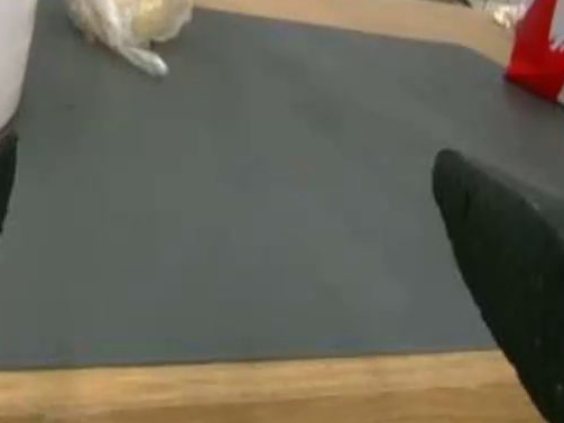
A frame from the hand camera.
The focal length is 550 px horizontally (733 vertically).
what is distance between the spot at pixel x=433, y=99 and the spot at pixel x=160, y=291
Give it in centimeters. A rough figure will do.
32
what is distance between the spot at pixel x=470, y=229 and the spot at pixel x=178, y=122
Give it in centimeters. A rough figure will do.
20
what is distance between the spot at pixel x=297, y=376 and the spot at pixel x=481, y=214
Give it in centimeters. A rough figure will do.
8
